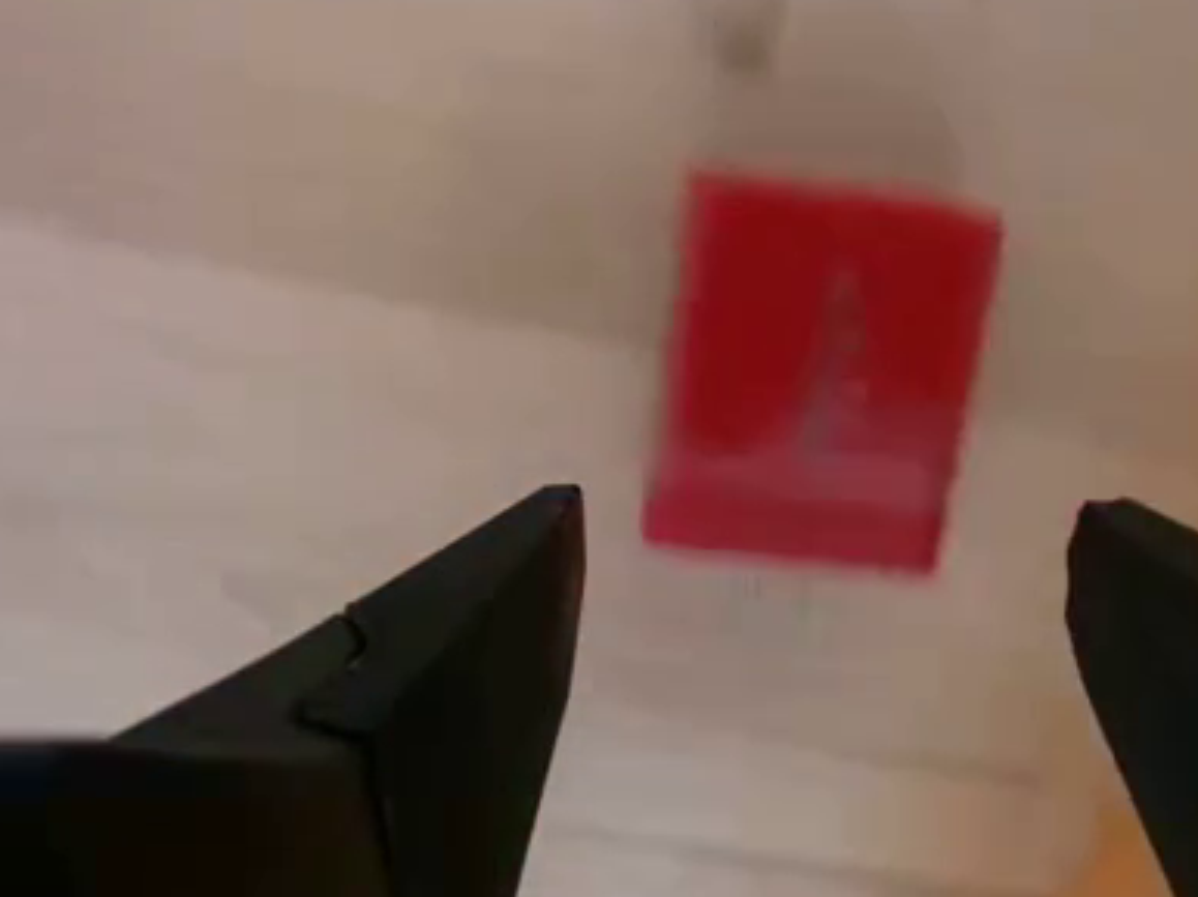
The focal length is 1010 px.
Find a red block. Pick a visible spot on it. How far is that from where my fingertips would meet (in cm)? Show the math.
Where the fingertips would meet: pixel (834, 527), depth: about 10.9 cm
Red block: pixel (824, 370), depth: about 14.1 cm
Forward = object depth - fingertip depth = 14.1 - 10.9 = 3.2 cm
Right of the fingertips: about 0.2 cm
Down from the fingertips: about -1.6 cm
Distance = sqrt(forward^2 + right^2 + down^2) = sqrt(3.2^2 + 0.2^2 + (-1.6)^2) = 3.6 cm
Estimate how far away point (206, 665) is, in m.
0.179
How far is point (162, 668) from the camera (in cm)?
17.9
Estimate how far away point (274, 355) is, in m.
0.165
